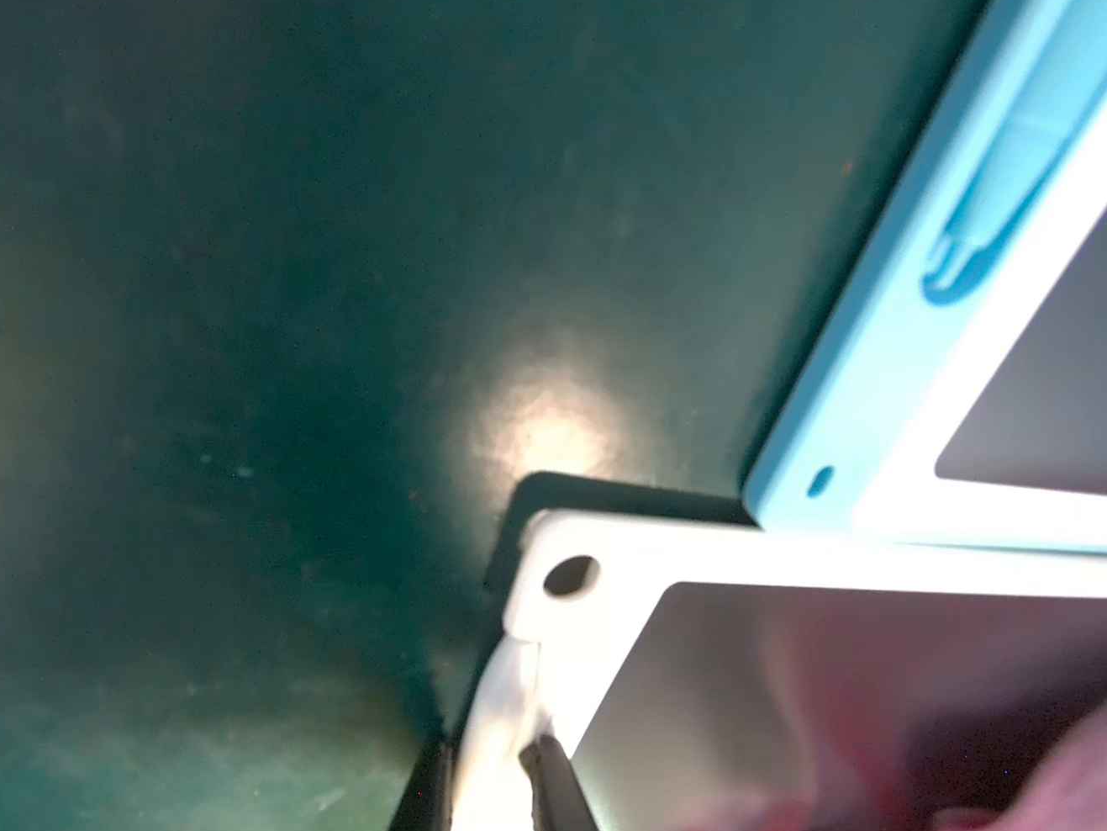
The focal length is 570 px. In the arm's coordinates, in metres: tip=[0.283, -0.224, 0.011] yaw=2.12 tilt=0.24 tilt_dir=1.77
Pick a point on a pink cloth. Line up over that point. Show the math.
Pink cloth: pixel (1104, 812)
Going straight down, the gripper lands at: (497, 709)
Gap right in the picture: about 0.154 m
Gap up in the picture: about -0.068 m
Picture right, in the arm's axes = (cos(yaw), sin(yaw)) = (cos(2.12), sin(2.12)) = (-0.522, 0.853)
Picture up, in the arm's axes = (-sin(yaw), cos(yaw)) = (-0.853, -0.522)
Move = gap right * picture right + gap up * picture up = 0.154 * (-0.522, 0.853) + (-0.068) * (-0.853, -0.522) = (-0.022, 0.167) m
Target = tip + move = (0.283, -0.224) + (-0.022, 0.167) = (0.261, -0.057) m
Length of the move = sqrt((-0.022)^2 + 0.167^2) = 0.168 m
Lined up before moving (within 0.02 m)? 0.168 >= 0.02, so no
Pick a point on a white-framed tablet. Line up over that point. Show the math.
White-framed tablet: pixel (936, 440)
Going straight down, the gripper lands at: (497, 709)
Gap right in the picture: about 0.063 m
Gap up in the picture: about 0.045 m
Picture right, in the arm's axes = (cos(yaw), sin(yaw)) = (cos(2.12), sin(2.12)) = (-0.522, 0.853)
Picture up, in the arm's axes = (-sin(yaw), cos(yaw)) = (-0.853, -0.522)
Move = gap right * picture right + gap up * picture up = 0.063 * (-0.522, 0.853) + 0.045 * (-0.853, -0.522) = (-0.071, 0.030) m
Target = tip + move = (0.283, -0.224) + (-0.071, 0.030) = (0.212, -0.194) m
Length of the move = sqrt((-0.071)^2 + 0.030^2) = 0.077 m
Lined up before moving (within 0.02 m)? 0.077 >= 0.02, so no
